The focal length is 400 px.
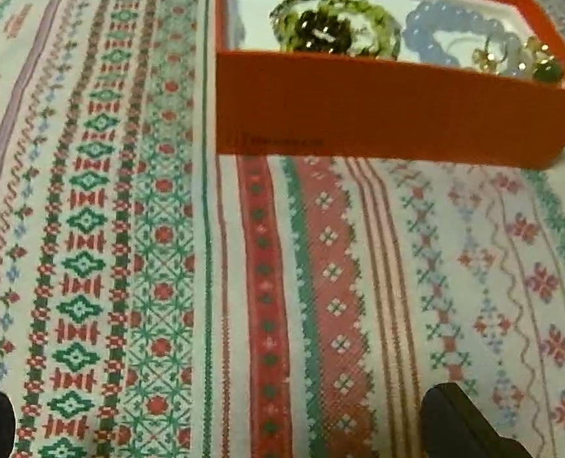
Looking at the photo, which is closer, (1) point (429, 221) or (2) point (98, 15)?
(1) point (429, 221)

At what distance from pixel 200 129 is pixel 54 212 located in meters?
0.076

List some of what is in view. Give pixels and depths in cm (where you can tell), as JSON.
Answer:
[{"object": "open red box", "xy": [383, 111], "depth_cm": 18.1}, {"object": "green bead bracelet", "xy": [340, 24]}]

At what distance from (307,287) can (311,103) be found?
0.231ft

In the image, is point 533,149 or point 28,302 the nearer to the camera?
point 28,302

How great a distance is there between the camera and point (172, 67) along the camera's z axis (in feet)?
0.738

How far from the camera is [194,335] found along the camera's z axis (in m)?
0.156

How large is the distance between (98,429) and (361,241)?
123 mm

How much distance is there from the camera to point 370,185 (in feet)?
0.661

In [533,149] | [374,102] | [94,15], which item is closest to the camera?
[374,102]

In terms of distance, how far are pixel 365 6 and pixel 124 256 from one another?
0.162 m

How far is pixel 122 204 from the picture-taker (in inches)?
7.08

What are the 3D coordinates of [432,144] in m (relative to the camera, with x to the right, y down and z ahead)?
(0.069, -0.038, 0.200)

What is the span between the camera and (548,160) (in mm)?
217

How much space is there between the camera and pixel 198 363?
15.1 cm

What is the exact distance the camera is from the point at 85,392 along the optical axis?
139mm

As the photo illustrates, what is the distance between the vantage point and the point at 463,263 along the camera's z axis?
0.187 meters

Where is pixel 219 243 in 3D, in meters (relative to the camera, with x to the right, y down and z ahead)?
(-0.024, 0.006, 0.177)
